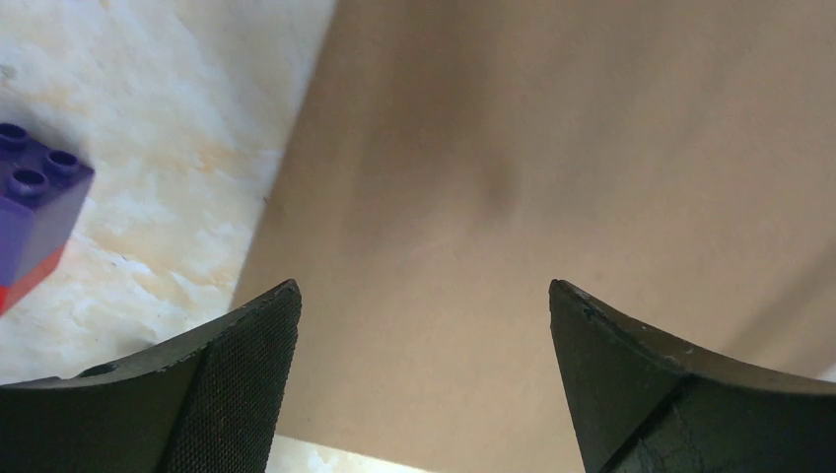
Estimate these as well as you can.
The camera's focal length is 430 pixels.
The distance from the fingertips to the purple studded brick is 131 mm.
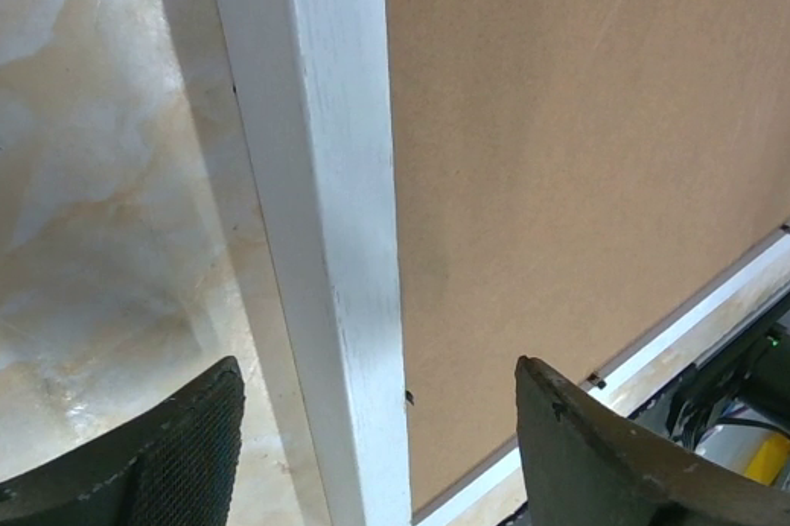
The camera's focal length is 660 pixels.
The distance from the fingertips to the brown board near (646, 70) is 113 mm.
